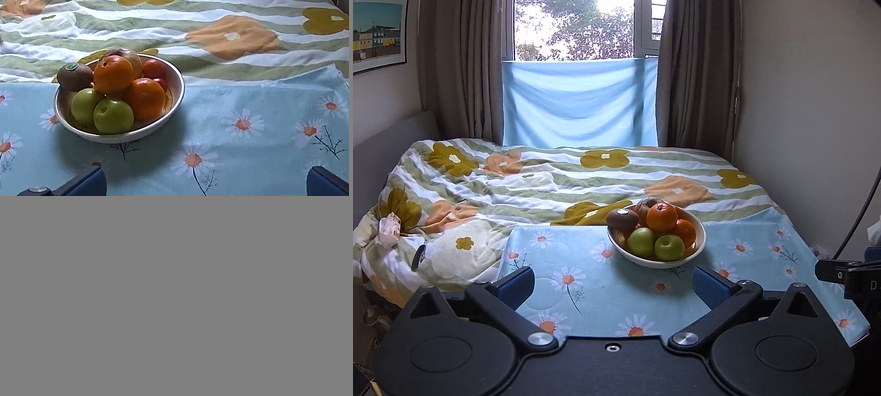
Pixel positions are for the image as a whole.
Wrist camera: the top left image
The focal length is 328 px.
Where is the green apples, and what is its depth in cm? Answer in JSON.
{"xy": [113, 116], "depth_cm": 40.1}
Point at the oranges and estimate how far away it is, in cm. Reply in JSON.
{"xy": [113, 74], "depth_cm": 42.2}
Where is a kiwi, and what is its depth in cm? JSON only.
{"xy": [75, 76], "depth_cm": 45.4}
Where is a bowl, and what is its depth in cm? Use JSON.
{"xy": [176, 95], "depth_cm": 48.1}
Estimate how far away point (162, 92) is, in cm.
45.5
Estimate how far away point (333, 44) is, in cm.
93.9
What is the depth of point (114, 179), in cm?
38.9
